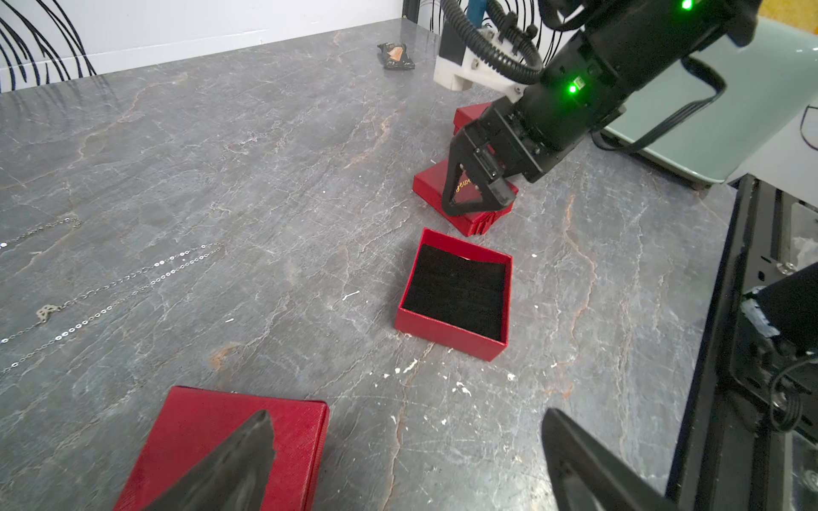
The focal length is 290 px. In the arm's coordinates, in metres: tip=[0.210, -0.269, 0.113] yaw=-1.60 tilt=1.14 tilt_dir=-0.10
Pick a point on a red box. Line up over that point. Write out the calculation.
Red box: at (413, 323)
Going straight down, the gripper lands at: (378, 456)
Error right in the image ≈ 0.021 m
Error up in the image ≈ 0.080 m
Image right, in the arm's axes = (cos(yaw), sin(yaw)) = (cos(-1.60), sin(-1.60)) = (-0.029, -1.000)
Image up, in the arm's axes = (-sin(yaw), cos(yaw)) = (1.000, -0.029)
Move = error right * image right + error up * image up = 0.021 * (-0.029, -1.000) + 0.080 * (1.000, -0.029) = (0.079, -0.023) m
Target = tip + move = (0.210, -0.269) + (0.079, -0.023) = (0.289, -0.292) m
Distance to move = sqrt(0.079^2 + (-0.023)^2) = 0.082 m
Lined up to begin with (within 0.02 m)? 0.082 >= 0.02, so no
